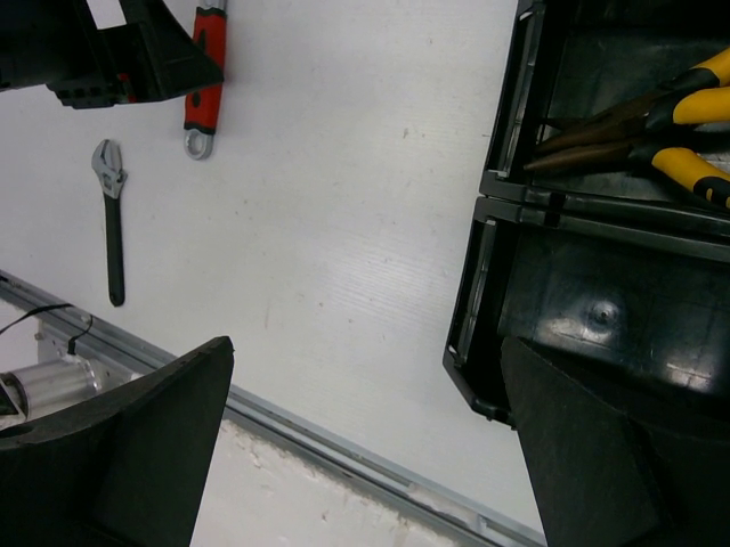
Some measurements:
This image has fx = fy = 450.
Operator: From the wrist camera, does the red-handled wrench show up left or right of the gripper?
(A) left
(B) right
Robot: (A) left
Operator: how much to nudge the hand left or right for the yellow pliers
(A) left 0.14 m
(B) right 0.14 m
Robot: (B) right 0.14 m
Operator: How far away does the yellow pliers sit from the point where this was shot?
(A) 0.23 m
(B) 0.38 m
Robot: (A) 0.23 m
